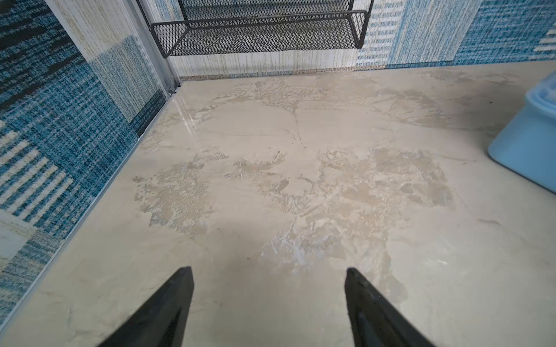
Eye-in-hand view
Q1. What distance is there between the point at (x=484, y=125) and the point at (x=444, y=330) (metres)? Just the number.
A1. 0.269

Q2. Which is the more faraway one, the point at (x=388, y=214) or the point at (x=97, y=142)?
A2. point at (x=97, y=142)

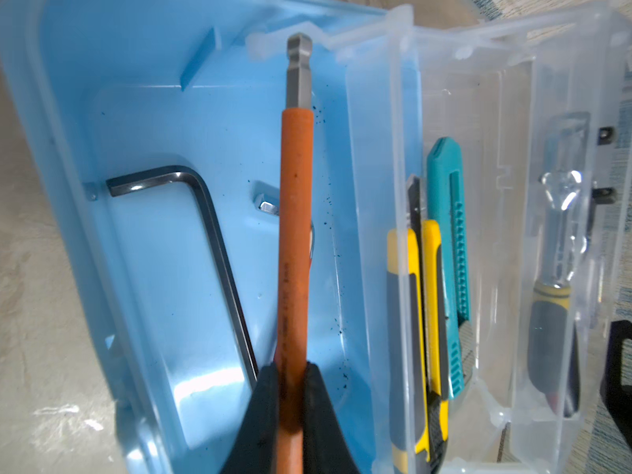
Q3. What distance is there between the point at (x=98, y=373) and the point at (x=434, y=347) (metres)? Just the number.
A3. 0.177

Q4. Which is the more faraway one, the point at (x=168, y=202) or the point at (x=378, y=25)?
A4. point at (x=168, y=202)

